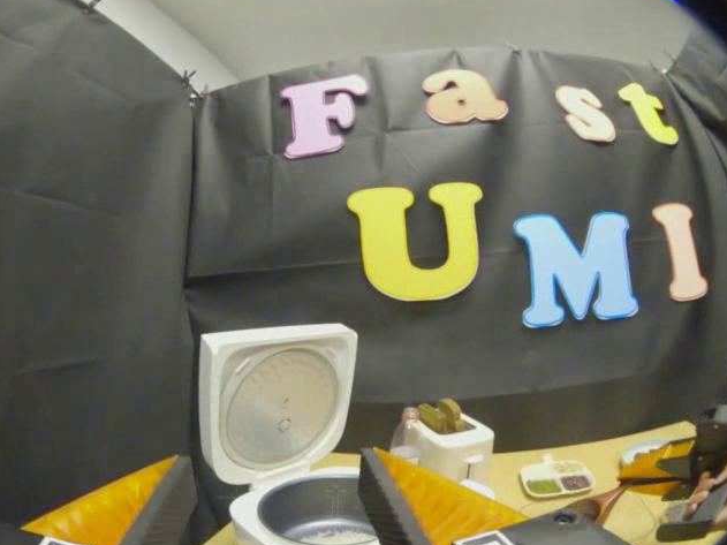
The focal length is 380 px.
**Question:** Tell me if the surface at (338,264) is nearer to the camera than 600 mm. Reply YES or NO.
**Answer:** NO

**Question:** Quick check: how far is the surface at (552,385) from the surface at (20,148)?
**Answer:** 1412 mm

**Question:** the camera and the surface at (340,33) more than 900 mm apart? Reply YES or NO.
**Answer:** YES

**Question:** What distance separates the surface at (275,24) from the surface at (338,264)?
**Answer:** 2564 mm

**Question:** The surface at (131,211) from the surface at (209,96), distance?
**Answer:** 705 mm

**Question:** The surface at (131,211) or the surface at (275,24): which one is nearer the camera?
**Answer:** The surface at (131,211)

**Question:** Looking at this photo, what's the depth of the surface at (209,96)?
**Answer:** 1210 mm

